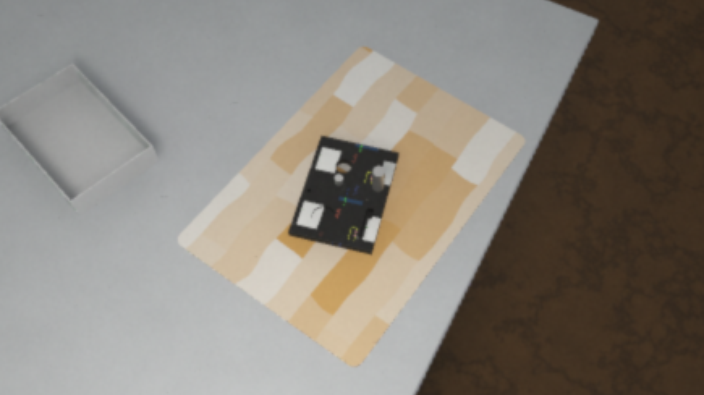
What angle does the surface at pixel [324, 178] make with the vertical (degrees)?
90
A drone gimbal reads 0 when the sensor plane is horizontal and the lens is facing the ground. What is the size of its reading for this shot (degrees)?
30
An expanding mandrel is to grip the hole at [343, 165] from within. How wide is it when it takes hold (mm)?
18
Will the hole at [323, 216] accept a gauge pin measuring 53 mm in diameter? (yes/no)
no
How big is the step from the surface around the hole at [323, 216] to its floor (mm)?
3
